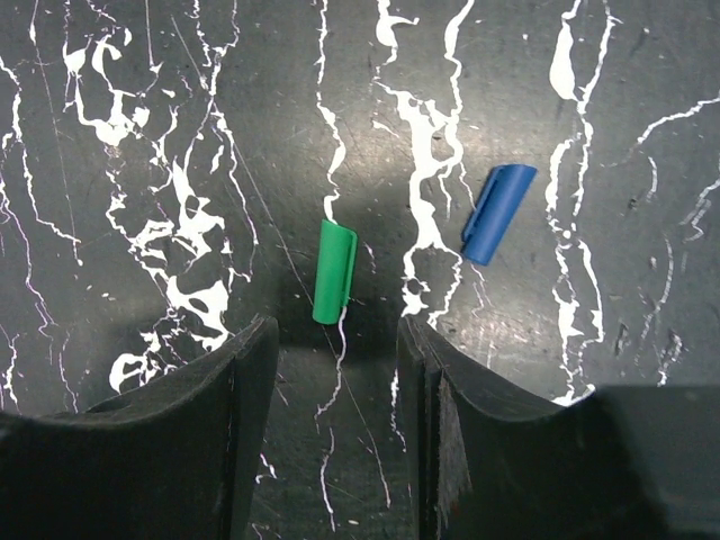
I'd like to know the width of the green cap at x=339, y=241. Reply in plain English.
The estimated width of the green cap at x=339, y=241 is 1.4 centimeters.
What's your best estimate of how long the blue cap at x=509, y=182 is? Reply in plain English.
The real-world length of the blue cap at x=509, y=182 comes to approximately 4.0 centimeters.
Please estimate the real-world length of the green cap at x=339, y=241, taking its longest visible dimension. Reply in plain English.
The overall length of the green cap at x=339, y=241 works out to 4.0 centimeters.
